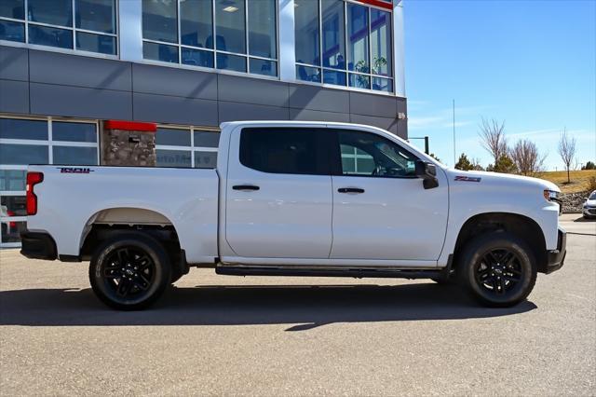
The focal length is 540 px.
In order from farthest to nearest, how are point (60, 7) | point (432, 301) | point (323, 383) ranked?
point (60, 7)
point (432, 301)
point (323, 383)

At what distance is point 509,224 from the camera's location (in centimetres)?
646

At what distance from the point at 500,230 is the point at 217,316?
337 centimetres

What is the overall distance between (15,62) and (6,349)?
11236mm

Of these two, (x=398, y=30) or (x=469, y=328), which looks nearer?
(x=469, y=328)

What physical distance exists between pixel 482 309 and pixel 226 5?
47.4 feet

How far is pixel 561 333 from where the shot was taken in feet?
17.0

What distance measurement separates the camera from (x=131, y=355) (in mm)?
4410

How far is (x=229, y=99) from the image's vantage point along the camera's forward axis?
56.1 ft

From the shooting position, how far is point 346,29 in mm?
20266

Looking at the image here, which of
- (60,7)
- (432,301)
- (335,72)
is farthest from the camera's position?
(335,72)

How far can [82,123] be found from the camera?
49.5 feet

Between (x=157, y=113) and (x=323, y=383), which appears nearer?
(x=323, y=383)

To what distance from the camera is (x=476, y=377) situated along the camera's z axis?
156 inches

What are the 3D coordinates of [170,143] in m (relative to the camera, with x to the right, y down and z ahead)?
(-3.86, -1.68, 16.53)

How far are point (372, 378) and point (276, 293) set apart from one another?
11.2ft

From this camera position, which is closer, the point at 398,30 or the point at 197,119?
the point at 197,119

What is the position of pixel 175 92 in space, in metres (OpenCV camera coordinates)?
(-3.63, -3.13, 16.12)

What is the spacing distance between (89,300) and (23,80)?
9422 mm

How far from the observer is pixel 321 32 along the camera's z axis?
19.5 metres

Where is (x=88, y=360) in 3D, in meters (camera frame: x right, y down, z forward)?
(-1.66, 1.28, 4.30)

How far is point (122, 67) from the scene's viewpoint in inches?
600

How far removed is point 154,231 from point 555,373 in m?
4.25
